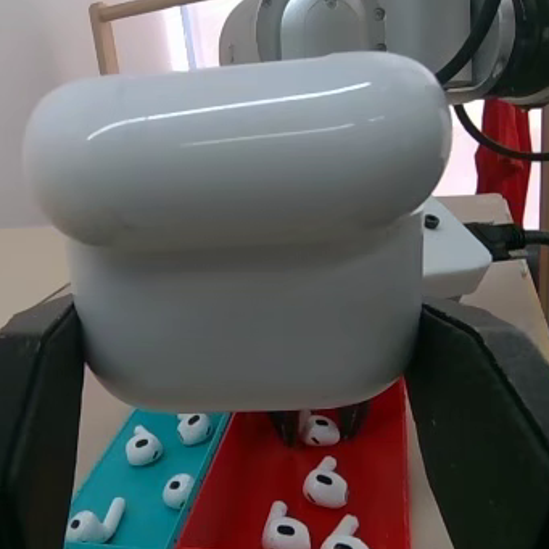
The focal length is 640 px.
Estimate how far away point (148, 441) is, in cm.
30.2
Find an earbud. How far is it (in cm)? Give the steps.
Position in the image: (285, 536)
Endpoints: (264, 526), (306, 530)
Size in the image = √((306 − 264)² + (530 − 526)²) = 42 px
True size ≈ 1.5 cm
Depth = focal length × true size / size in the image = 640 × 1.5 / 42 = 22.9 cm
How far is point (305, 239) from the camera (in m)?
0.08
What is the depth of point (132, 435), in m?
0.33
